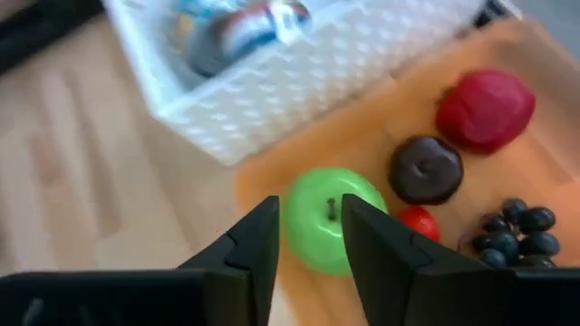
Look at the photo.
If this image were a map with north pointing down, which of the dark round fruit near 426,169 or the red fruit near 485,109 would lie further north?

The dark round fruit

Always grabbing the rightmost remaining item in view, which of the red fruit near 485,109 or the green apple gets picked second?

The green apple

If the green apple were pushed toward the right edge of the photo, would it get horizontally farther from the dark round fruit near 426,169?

No

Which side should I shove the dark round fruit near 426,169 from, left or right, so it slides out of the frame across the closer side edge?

Left

